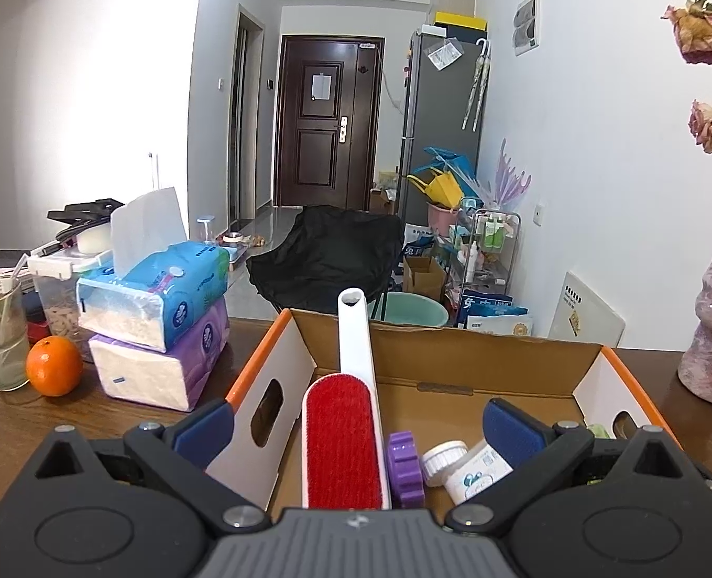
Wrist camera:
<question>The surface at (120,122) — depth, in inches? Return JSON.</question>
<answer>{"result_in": 85.7}</answer>
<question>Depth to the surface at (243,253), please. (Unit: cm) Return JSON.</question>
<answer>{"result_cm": 276.9}</answer>
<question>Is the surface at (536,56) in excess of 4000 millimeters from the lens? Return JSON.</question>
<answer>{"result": false}</answer>
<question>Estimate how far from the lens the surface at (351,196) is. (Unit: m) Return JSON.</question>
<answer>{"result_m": 4.509}</answer>
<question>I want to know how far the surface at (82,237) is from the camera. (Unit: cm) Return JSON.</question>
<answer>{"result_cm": 33.2}</answer>
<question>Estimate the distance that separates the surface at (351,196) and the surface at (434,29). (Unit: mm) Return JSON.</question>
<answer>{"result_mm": 2389}</answer>
